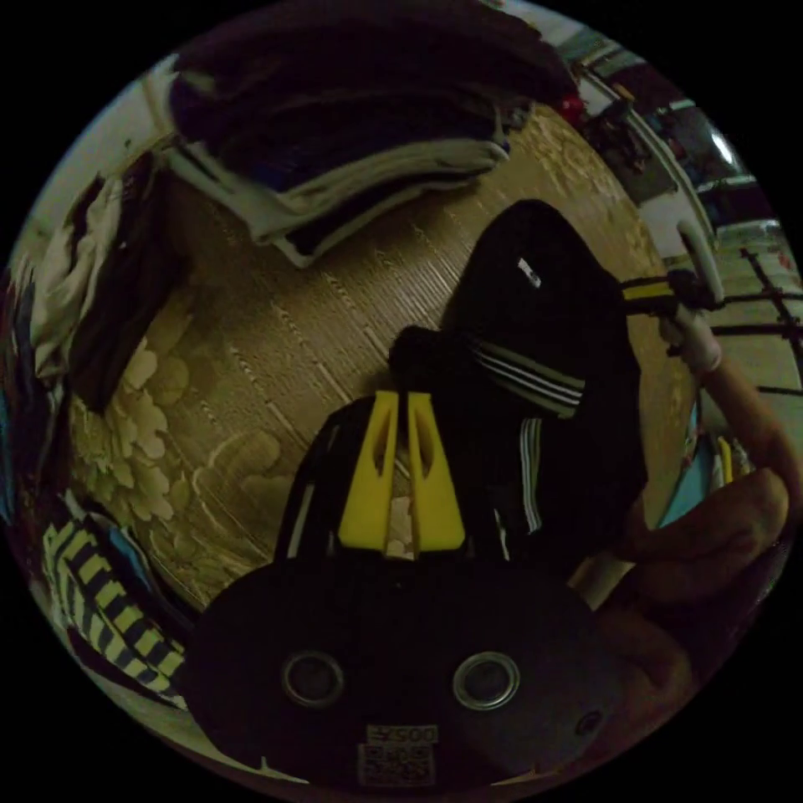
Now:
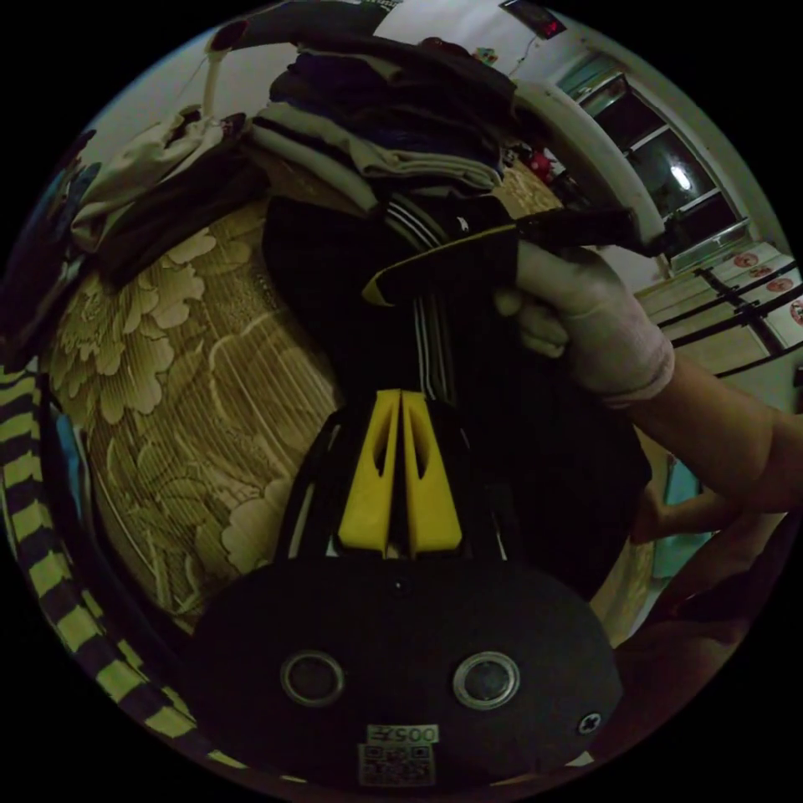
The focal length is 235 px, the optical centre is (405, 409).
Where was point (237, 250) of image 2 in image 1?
[177, 369]
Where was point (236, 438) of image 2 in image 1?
[232, 539]
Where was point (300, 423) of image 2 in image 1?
[271, 531]
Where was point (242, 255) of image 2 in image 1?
[183, 376]
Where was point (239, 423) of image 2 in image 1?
[231, 531]
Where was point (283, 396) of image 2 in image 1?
[254, 514]
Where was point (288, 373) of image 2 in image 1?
[252, 497]
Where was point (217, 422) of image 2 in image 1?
[216, 530]
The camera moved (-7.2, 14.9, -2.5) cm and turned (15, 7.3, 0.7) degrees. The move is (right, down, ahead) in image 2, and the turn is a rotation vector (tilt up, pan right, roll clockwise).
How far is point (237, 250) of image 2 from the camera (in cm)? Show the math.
In image 1: (177, 369)
Lens distortion: too large to triangulate
Depth: about 15.2 cm
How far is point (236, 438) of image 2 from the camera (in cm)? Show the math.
In image 1: (232, 539)
Lens distortion: too large to triangulate
Depth: about 13.5 cm
